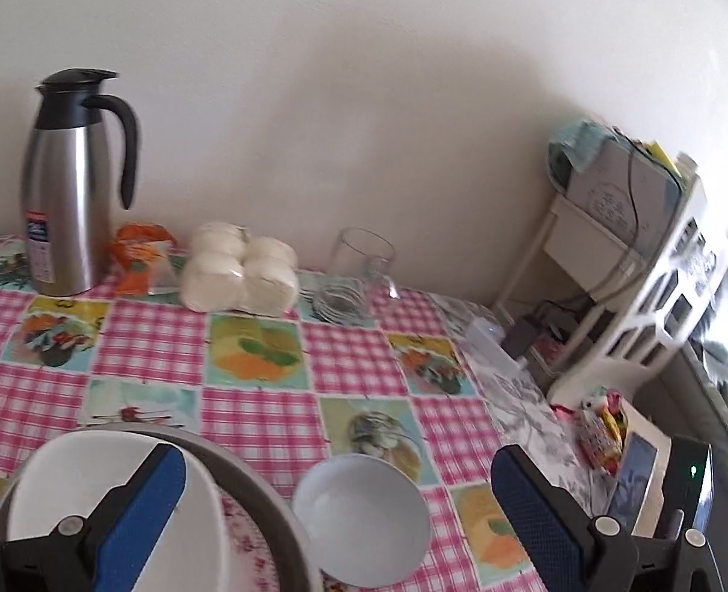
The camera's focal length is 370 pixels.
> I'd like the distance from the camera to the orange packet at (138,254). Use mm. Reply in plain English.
Looking through the camera, the orange packet at (138,254) is about 404 mm away.
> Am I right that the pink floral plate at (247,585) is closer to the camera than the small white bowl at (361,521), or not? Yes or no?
yes
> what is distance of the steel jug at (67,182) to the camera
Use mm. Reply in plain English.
Looking through the camera, the steel jug at (67,182) is about 295 mm away.
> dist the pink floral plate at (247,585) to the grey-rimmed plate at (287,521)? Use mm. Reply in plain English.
The segment joining the pink floral plate at (247,585) and the grey-rimmed plate at (287,521) has a length of 54 mm.
